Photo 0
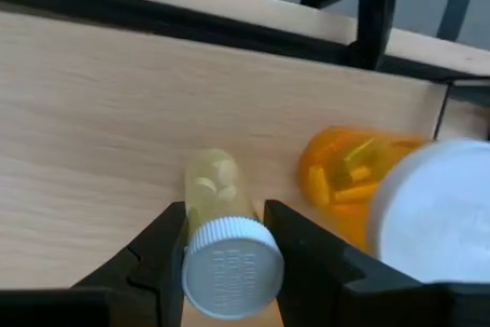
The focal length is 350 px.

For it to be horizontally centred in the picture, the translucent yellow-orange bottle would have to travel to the left.
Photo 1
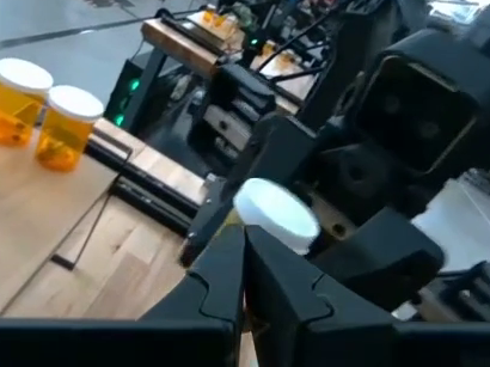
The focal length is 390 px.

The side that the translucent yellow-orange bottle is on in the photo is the left.
